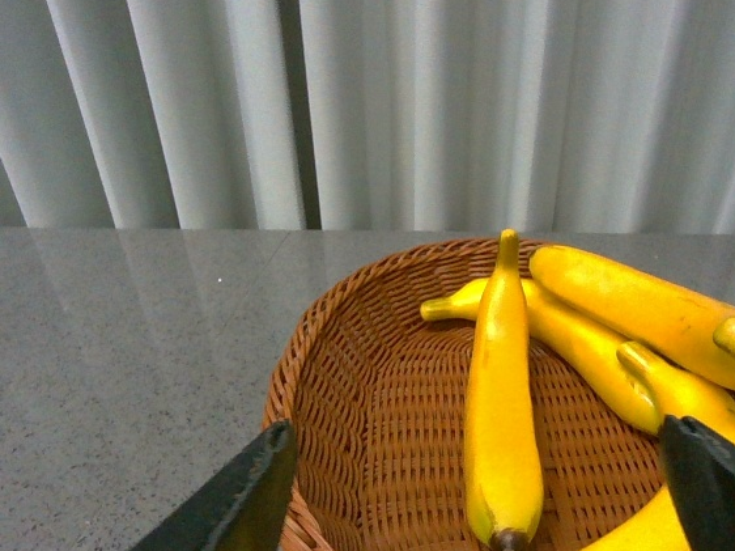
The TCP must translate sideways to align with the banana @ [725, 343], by 11.1 cm to the right.
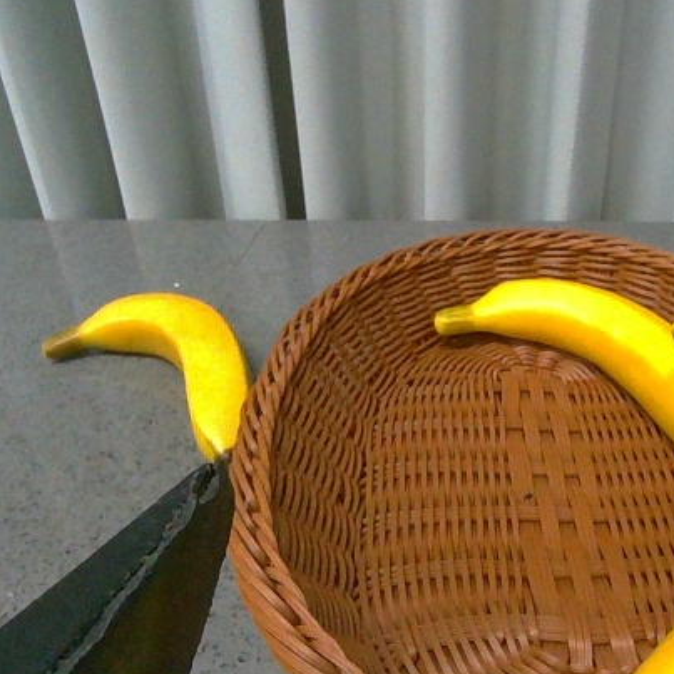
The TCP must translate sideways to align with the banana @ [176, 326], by 15.6 cm to the left.
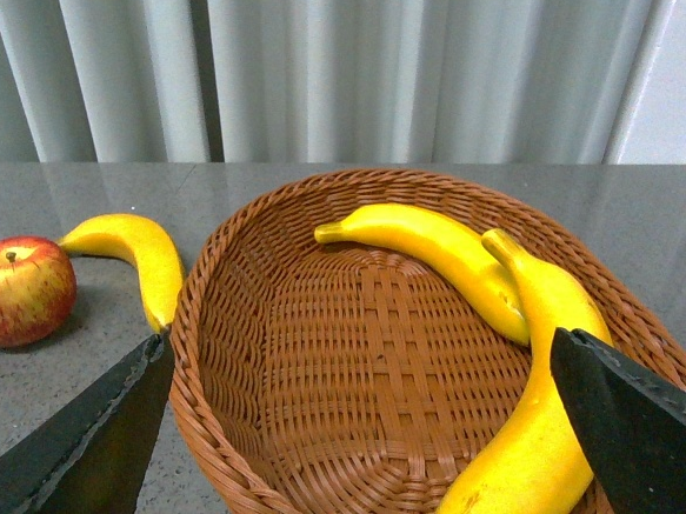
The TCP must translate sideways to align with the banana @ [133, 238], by 15.6 cm to the left.
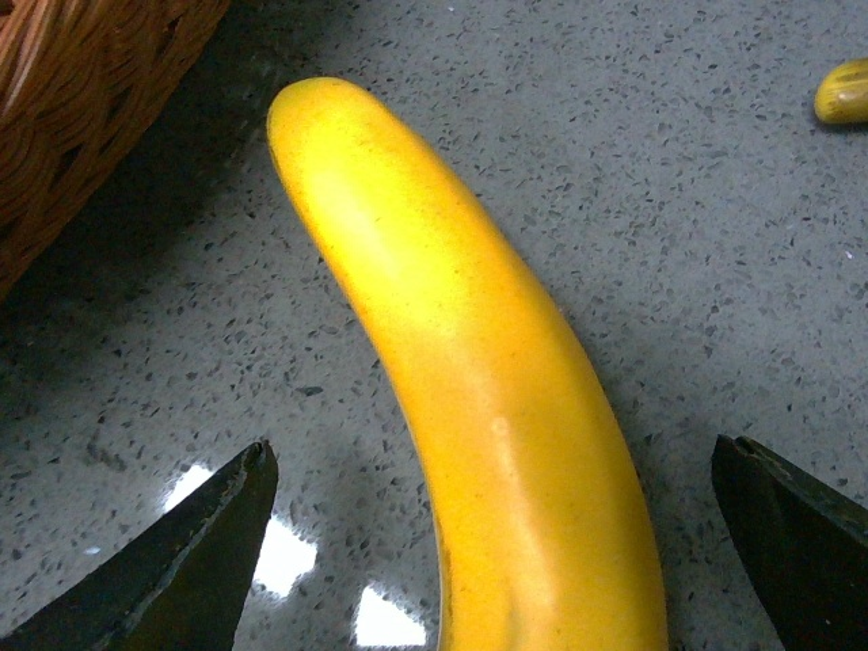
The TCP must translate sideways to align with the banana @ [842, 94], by 10.2 cm to the right.
